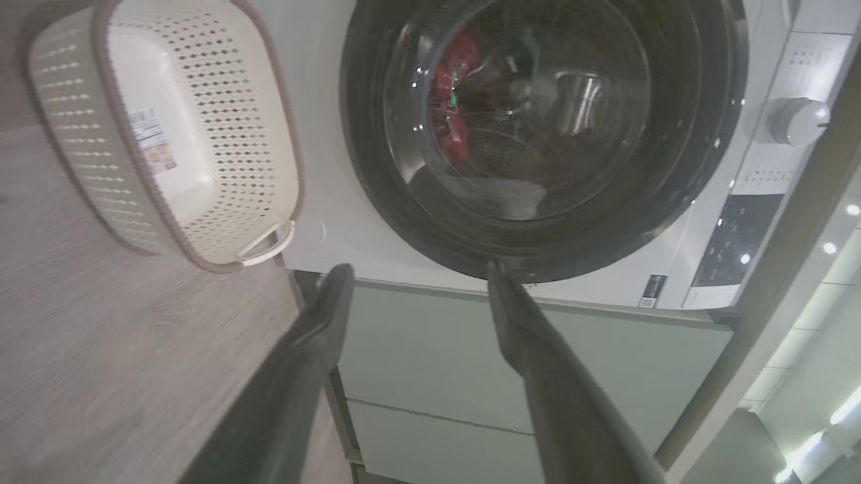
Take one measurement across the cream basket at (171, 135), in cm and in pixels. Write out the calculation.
Actual size ≈ 27.1 cm
Edges: (74, 173), (285, 91)
Size in the image = √((285 - 74)² + (173 - 91)²) = 226 px
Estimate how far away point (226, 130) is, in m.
0.517
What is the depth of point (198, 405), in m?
0.560
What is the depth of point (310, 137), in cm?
55.3
